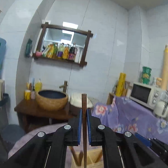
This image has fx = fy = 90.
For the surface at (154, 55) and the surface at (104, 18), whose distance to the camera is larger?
The surface at (104, 18)

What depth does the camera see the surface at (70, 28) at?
104.9cm

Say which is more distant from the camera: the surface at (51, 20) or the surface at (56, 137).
The surface at (51, 20)

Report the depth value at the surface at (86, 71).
127.9cm

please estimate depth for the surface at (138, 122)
71.4cm

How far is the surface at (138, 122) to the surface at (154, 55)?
112.0cm

